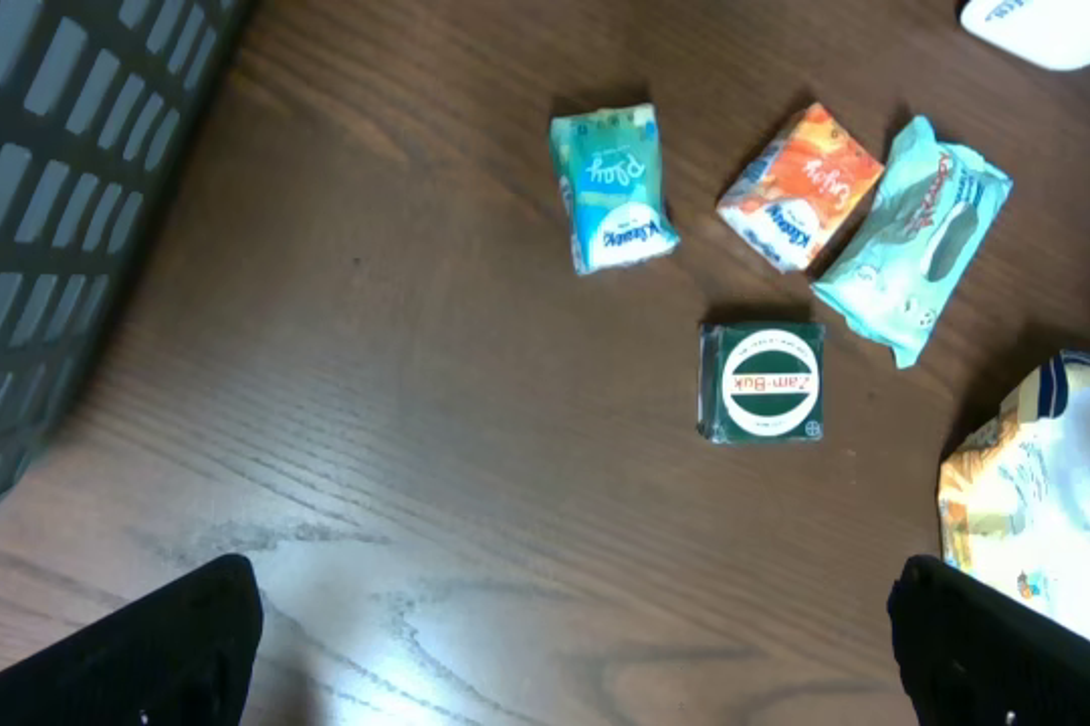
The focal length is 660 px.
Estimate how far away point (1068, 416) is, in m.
0.355
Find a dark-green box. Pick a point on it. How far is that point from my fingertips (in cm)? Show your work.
Where the fingertips would meet: pixel (564, 596), depth ≈ 9.5 cm
Dark-green box: pixel (759, 355), depth ≈ 34.0 cm
Ahead = object depth − fingertip depth = 34.0 − 9.5 = 24.5 cm
Right of the fingertips ≈ 9.9 cm
Down from the fingertips ≈ -3.8 cm
Total distance = √(ahead² + right² + down²) = √(24.5² + 9.9² + (-3.8)²) = 26.7 cm
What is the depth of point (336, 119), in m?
0.319
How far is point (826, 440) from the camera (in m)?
0.378
